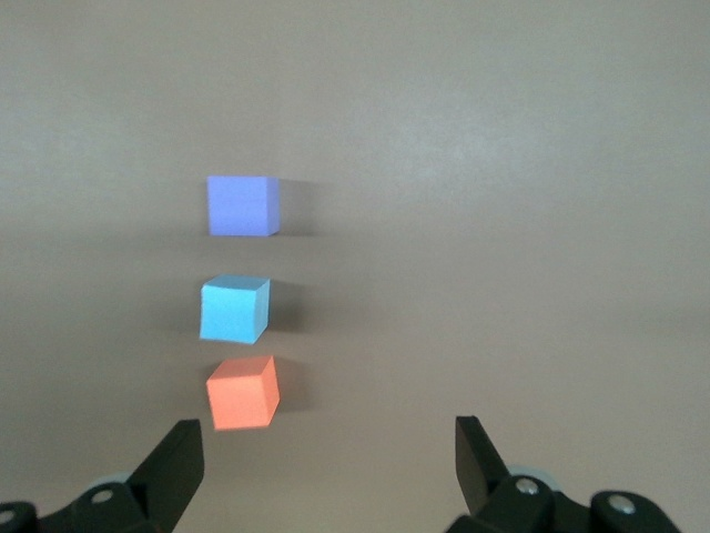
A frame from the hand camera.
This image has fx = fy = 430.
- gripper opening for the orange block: 7.9cm
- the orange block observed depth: 47.3cm
